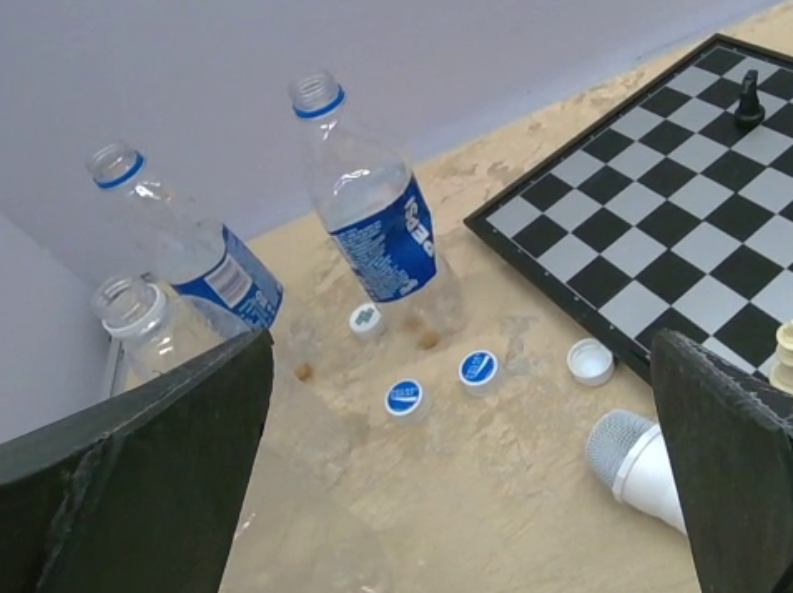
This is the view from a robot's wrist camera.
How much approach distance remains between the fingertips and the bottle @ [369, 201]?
20.9 cm
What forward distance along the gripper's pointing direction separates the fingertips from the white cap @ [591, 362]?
14.7 cm
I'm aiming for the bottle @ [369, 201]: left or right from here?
Left
